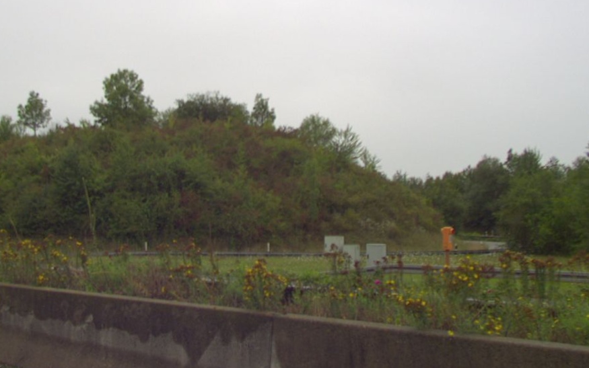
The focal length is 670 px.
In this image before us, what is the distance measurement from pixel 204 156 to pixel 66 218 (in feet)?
54.5

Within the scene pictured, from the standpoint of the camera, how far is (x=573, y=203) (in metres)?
47.6

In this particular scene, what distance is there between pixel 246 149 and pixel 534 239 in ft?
103

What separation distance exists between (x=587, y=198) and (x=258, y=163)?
3369cm

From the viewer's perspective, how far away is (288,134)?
80770 mm

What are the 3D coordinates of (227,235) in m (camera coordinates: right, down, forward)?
(-5.77, 4.26, 57.31)

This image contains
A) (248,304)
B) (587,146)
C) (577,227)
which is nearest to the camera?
(248,304)

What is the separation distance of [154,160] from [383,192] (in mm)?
23538

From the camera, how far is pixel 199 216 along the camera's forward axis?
187 ft

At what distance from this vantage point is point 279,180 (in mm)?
68788

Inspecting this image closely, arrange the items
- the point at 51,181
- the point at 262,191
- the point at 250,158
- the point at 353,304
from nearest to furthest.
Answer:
the point at 353,304 → the point at 51,181 → the point at 262,191 → the point at 250,158

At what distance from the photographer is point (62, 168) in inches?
2187

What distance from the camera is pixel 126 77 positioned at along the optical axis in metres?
77.4

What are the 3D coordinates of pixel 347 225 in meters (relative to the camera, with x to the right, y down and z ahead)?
(4.83, 3.85, 65.43)

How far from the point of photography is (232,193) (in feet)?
198

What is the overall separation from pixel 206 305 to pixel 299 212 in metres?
56.9

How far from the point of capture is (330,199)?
2575 inches

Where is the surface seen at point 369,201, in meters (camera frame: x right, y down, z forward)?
(7.15, 1.73, 68.92)

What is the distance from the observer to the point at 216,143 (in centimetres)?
6899

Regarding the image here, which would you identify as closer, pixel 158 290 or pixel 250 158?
pixel 158 290

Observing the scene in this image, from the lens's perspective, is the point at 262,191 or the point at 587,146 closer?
the point at 587,146

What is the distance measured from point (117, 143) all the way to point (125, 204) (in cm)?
1036
